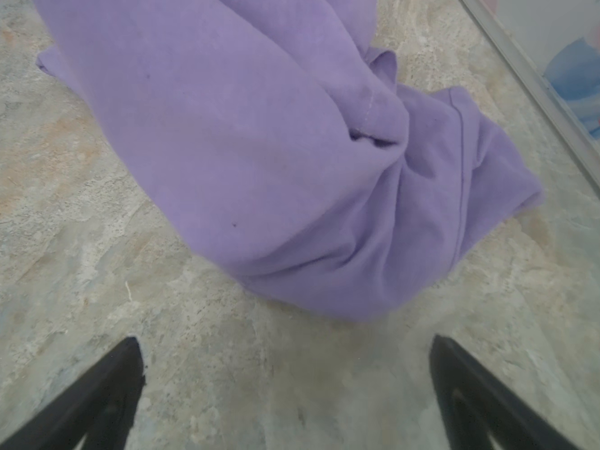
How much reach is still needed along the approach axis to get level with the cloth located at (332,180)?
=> 1.8in
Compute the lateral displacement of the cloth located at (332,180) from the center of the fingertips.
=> 0.8in to the right
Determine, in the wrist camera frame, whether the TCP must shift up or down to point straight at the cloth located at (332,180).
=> Up
